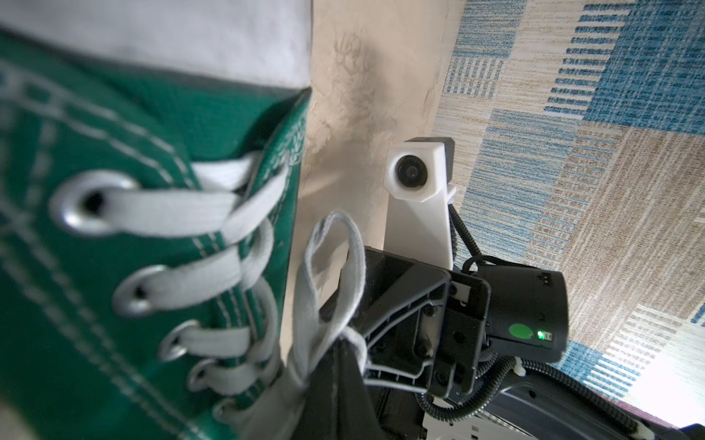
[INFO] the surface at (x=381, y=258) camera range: 6.5 in
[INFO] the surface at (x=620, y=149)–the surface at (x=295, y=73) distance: 24.8 in
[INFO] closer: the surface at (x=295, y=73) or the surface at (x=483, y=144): The surface at (x=295, y=73)
